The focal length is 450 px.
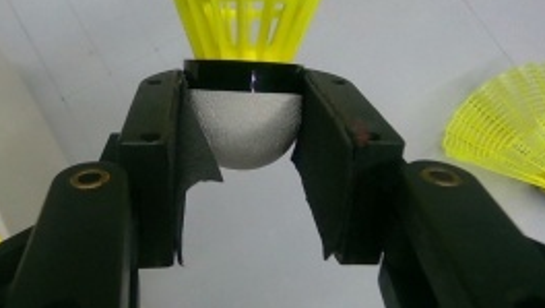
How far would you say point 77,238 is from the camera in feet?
0.20

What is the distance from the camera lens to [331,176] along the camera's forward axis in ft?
0.30

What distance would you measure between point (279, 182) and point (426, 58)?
11.7 cm

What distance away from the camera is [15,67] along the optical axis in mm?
236

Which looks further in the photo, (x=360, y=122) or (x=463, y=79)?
(x=463, y=79)

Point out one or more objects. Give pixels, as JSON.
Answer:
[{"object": "yellow plastic-skirted shuttlecock", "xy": [248, 13]}]

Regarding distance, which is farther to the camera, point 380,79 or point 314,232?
point 380,79

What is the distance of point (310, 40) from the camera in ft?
0.88

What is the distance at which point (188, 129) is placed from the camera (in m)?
0.10

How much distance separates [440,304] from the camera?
0.218 ft

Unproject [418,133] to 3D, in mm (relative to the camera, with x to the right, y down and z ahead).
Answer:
(83, -12, 269)

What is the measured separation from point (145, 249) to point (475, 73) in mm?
255

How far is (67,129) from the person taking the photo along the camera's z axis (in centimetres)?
23.6

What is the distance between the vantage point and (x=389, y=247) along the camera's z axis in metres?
0.09

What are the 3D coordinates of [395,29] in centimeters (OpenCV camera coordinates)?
(7.3, -7.5, 27.9)

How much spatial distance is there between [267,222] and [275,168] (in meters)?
0.03

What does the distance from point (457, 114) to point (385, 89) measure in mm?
44

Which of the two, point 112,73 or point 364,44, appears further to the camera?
point 364,44
